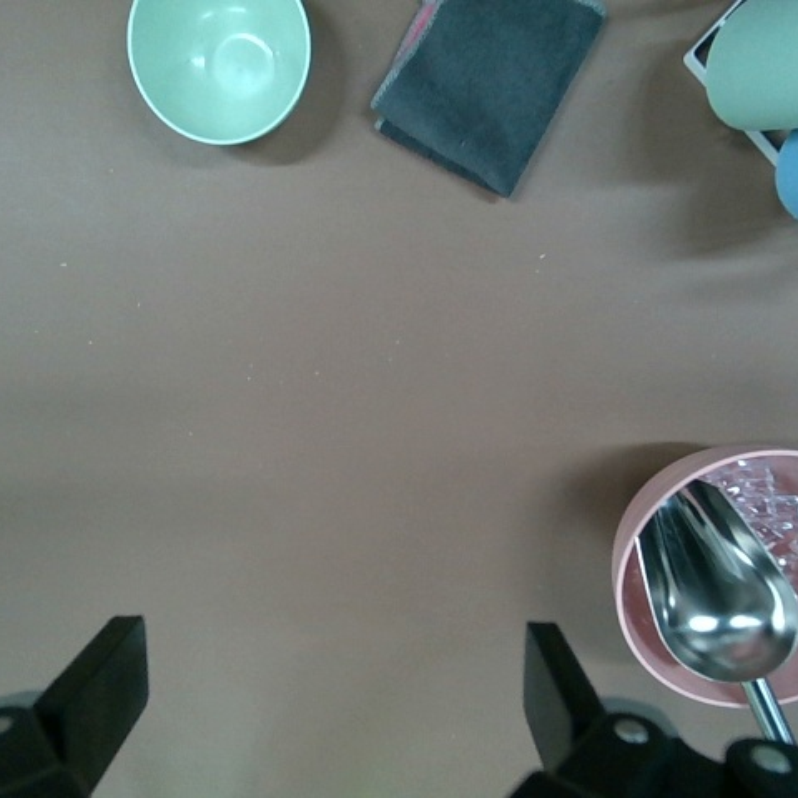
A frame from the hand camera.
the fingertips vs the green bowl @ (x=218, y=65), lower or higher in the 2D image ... lower
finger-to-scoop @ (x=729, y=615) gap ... 16 in
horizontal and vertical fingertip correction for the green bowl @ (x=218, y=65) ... left by 4 in; up by 10 in
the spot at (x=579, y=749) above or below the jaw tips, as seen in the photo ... below
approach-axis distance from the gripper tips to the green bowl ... 13 in
